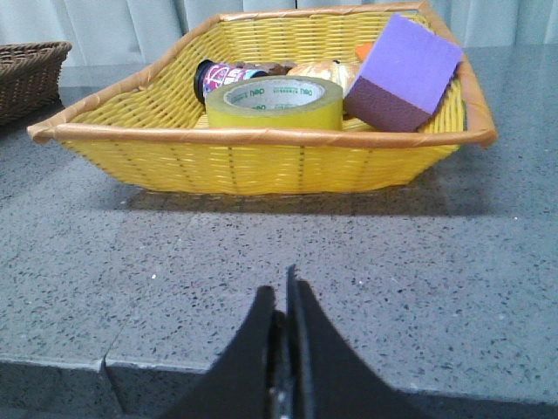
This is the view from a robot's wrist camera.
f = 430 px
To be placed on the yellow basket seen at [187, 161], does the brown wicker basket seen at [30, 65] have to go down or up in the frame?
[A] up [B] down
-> B
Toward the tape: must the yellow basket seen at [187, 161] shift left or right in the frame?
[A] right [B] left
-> A
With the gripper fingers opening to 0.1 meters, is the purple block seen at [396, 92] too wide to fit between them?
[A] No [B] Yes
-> A
